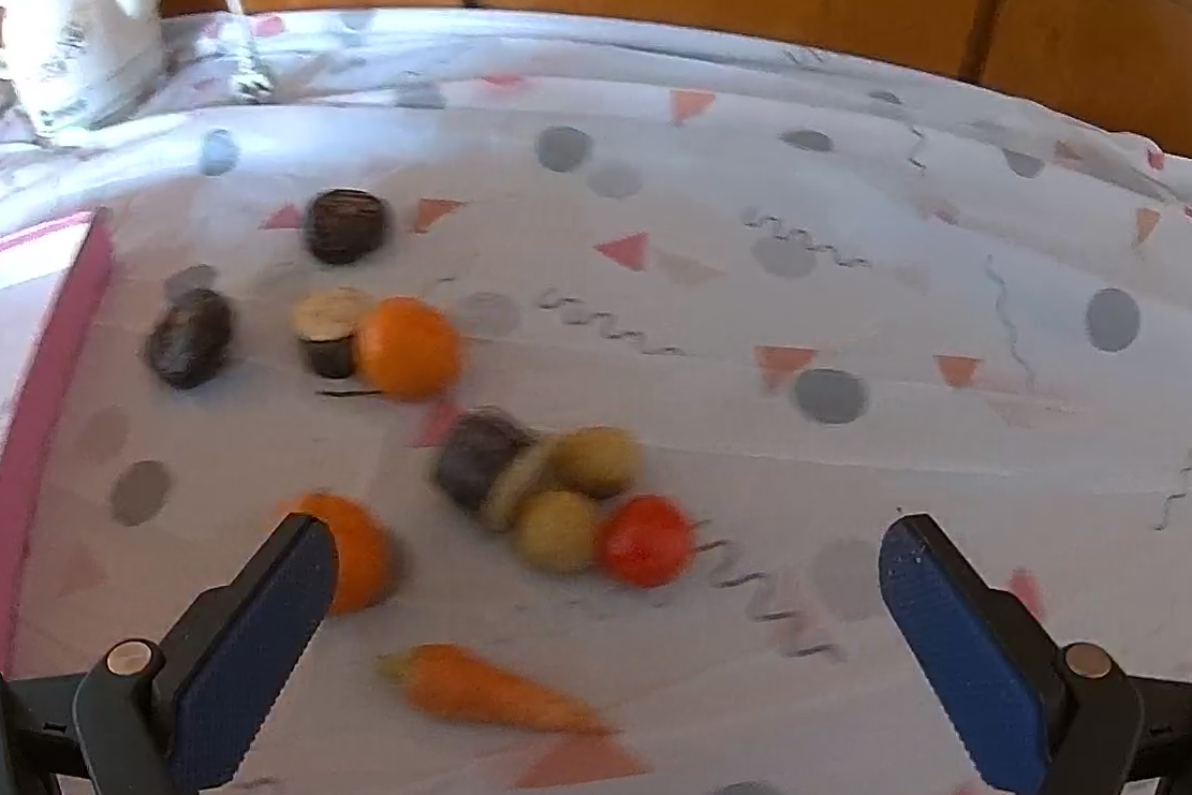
From the lens, the white kettle near column 82, row 30 is about 35.9cm away.
The red fruit near column 648, row 534 is approximately 2.9cm in width.
